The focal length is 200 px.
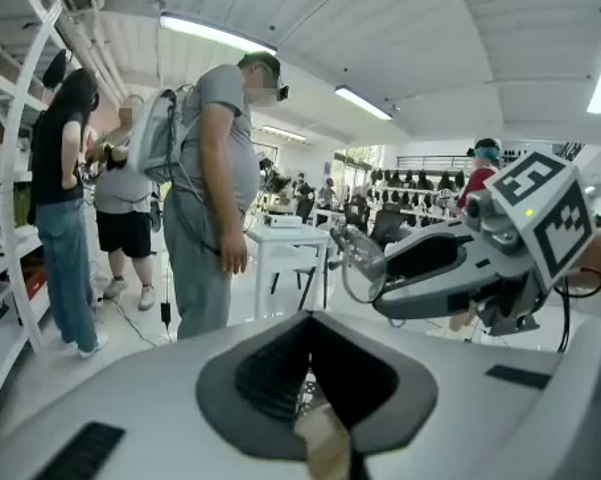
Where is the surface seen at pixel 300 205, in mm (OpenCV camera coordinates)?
(-1, -465, 2607)

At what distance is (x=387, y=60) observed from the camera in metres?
1.689

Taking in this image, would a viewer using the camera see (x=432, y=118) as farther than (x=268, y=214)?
Yes

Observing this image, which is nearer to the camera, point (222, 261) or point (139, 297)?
point (222, 261)

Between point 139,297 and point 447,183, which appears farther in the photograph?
point 447,183

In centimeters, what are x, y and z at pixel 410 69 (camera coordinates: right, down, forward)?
(138.7, -210.0, 174.0)

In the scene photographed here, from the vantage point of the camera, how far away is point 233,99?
0.534 metres

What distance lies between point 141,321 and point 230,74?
1.671 meters

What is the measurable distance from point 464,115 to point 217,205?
3973 mm

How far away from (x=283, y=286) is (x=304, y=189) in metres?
1.286

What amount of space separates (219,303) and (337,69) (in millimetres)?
3012

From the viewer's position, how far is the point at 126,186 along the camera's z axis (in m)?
1.093

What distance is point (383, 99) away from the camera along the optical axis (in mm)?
2632

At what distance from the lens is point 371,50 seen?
159.3cm

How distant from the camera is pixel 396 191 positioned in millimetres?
3501

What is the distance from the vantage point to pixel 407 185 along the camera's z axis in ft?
11.203

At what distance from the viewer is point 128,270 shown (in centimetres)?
180.8

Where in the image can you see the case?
(325,449)
